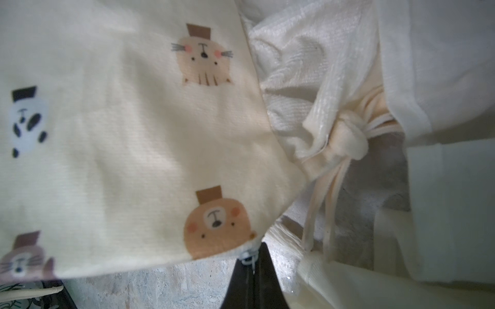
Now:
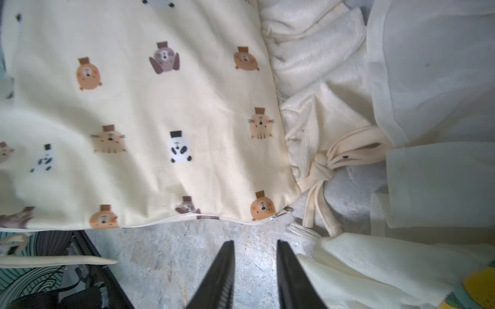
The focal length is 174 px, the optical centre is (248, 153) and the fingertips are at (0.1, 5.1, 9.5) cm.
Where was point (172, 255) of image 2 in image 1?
[129, 278]
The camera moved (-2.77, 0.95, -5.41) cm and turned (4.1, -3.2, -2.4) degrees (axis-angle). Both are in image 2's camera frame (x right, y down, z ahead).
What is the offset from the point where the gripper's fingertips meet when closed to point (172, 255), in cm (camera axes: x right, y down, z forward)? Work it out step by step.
Same point in image 1: (129, 278)
Lens distortion: small
With the camera's turn undone = (129, 278) rotated by (-4.1, 3.2, 2.4) degrees = (131, 288)
Parallax in x = 131 - 172 = -41 px
Pixels from centre = 131 - 248 = -117 px
Depth = (focal length * move right - pixels from centre * move ahead) / parallax = (174 * (-2.77) - (-117) * (-5.41)) / (-41) = (-481.98 - 632.97) / (-41) = -1114.95 / (-41) = 27.2 cm
Right of the camera ~ -12.1 cm
Down from the camera ~ 14.9 cm
Offset = (right, down, depth) - fingertips = (-12.1, 14.9, 27.2) - (0.1, 5.1, 9.5) = (-12.2, 9.8, 17.7) cm
Is that point where the fingertips would close? no
